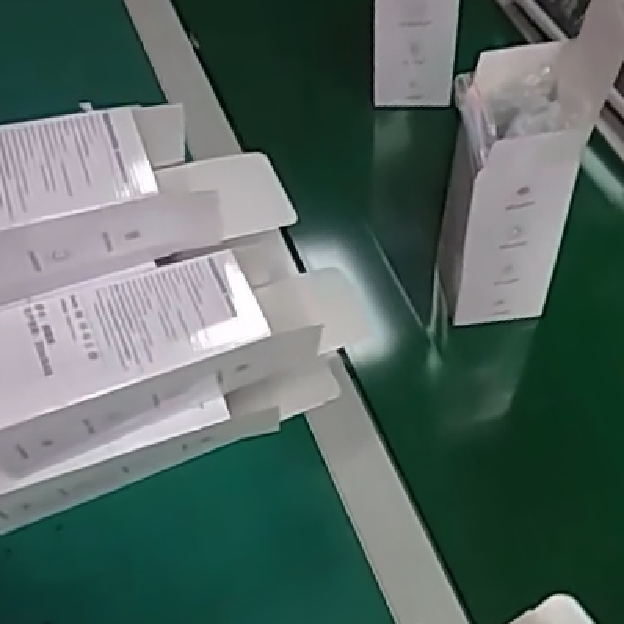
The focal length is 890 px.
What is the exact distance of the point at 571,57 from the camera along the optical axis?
0.550m

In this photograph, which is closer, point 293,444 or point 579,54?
point 579,54

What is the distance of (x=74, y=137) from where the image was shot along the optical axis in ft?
1.631

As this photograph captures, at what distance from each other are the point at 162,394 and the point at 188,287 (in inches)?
2.55

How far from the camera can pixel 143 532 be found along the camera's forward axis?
602 mm

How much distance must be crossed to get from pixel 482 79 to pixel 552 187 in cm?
8.2

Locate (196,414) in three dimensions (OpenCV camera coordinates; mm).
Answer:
(-71, 64, 555)

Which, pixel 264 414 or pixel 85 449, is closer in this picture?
pixel 85 449

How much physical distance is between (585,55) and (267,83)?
1.238m

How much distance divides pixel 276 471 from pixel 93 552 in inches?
5.18

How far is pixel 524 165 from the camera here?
1.763 ft

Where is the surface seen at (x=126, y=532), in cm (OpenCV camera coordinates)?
(-12.4, 14.9, 60.0)

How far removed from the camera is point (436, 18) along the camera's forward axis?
2.422 feet

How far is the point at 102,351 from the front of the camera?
502 millimetres

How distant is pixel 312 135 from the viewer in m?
1.708

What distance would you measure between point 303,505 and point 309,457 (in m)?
0.034

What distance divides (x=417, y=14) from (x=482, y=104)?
0.664ft

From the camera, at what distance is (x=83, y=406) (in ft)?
1.625

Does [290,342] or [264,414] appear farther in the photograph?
[264,414]

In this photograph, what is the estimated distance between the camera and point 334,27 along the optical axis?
5.264 ft

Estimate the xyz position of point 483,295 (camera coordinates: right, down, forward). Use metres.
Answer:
(0.126, -0.012, 0.645)
